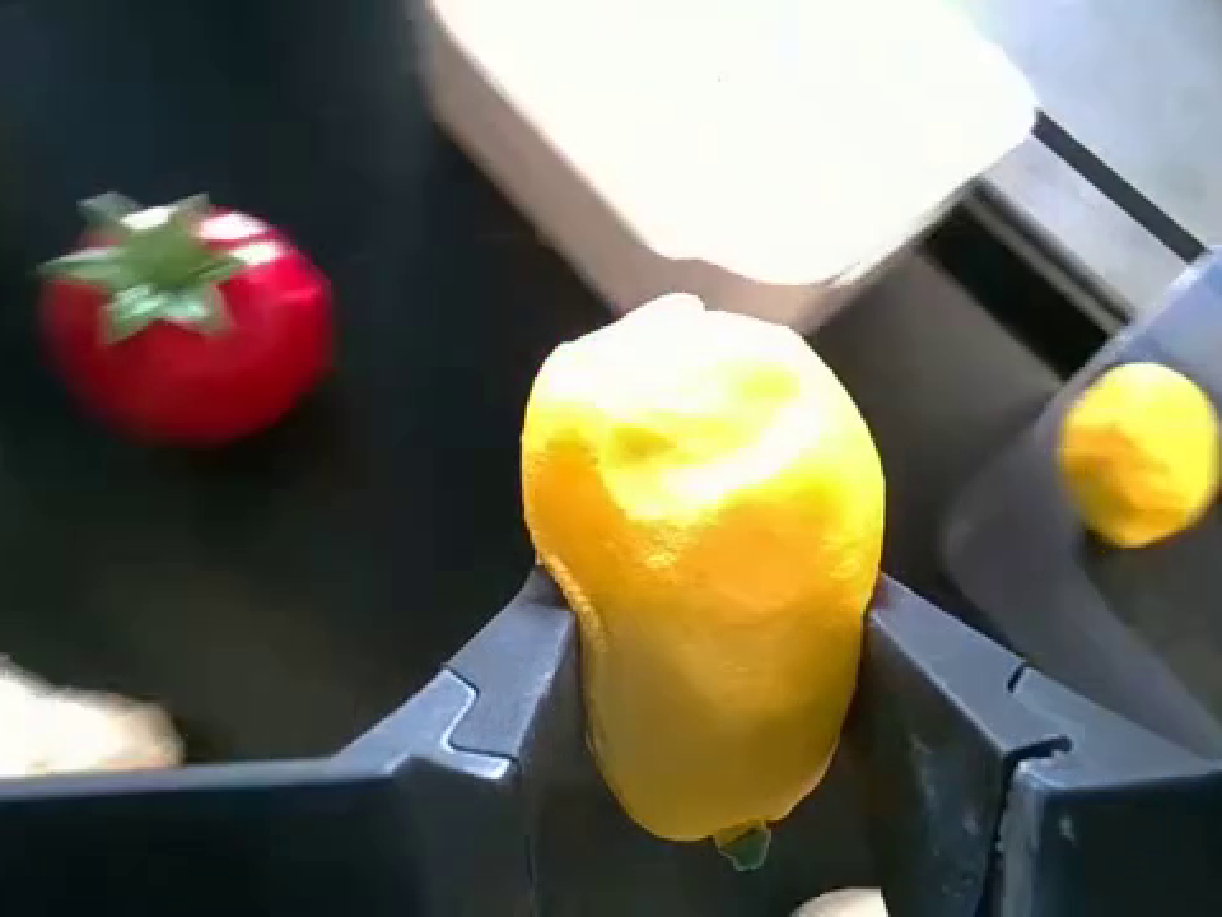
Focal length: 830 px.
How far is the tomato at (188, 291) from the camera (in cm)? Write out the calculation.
True span ≈ 6.7 cm
Endpoints: (180, 444), (193, 200)
Span in the image = √((193 − 180)² + (444 − 200)²) = 244 px
Depth = focal length × true span ÷ span in the image = 830 × 6.7 ÷ 244 = 22.8 cm
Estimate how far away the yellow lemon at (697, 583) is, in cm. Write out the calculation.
True span ≈ 3.5 cm
Endpoints: (578, 618), (881, 531)
Span in the image = √((881 − 578)² + (618 − 531)²) = 315 px
Depth = focal length × true span ÷ span in the image = 830 × 3.5 ÷ 315 = 9.2 cm
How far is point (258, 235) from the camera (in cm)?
23.7
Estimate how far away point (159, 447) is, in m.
0.26
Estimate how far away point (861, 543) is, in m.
0.09
